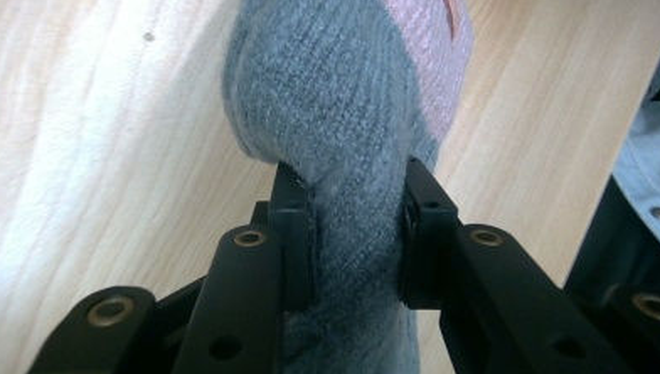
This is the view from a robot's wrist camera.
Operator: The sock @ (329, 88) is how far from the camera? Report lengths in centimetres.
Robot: 8.4 centimetres, roughly.
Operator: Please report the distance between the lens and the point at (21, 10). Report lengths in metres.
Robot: Looks like 0.145 metres.
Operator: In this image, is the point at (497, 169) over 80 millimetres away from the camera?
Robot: Yes
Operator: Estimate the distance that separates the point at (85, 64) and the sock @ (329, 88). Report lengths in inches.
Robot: That's roughly 4.9 inches.
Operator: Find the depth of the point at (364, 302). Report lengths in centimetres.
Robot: Close to 8.8 centimetres.
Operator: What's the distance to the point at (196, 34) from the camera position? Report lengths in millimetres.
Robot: Close to 159 millimetres.
